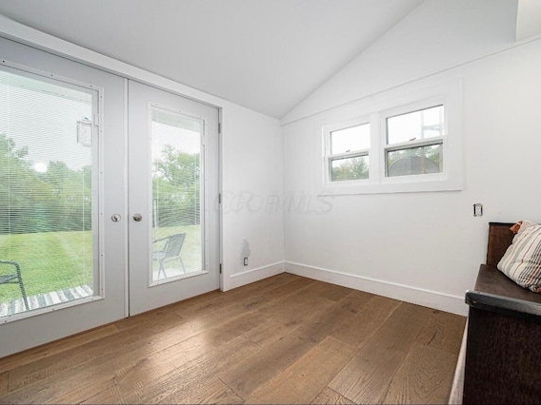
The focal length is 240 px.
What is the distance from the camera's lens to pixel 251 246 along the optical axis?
10.7ft

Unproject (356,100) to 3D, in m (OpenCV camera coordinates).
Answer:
(1.03, -1.23, 2.83)

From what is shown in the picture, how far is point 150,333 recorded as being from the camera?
6.39 ft

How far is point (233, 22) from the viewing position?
2.09 metres

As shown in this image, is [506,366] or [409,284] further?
[409,284]

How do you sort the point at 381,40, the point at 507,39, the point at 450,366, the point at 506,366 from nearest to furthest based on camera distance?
the point at 506,366 → the point at 450,366 → the point at 507,39 → the point at 381,40

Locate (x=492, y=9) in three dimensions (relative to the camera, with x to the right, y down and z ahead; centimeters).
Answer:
(186, -162, 197)

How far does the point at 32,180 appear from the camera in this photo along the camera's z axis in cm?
179

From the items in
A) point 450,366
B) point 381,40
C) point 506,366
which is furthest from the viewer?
point 381,40

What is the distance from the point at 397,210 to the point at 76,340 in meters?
3.11

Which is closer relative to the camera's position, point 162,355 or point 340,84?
point 162,355

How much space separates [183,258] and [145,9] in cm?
224

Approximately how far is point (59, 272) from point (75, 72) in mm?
1630

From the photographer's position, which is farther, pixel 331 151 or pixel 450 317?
pixel 331 151

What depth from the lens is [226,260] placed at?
2.93 meters

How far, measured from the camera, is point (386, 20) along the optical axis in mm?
2452

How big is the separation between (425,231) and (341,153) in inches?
51.8

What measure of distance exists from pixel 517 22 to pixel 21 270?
4.05m

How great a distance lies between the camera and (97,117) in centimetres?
207

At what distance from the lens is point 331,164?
3.21m

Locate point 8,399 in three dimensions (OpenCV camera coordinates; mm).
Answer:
(-1425, 1074, 1302)

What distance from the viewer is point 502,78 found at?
1.96 meters

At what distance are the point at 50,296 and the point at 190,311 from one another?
1097 mm
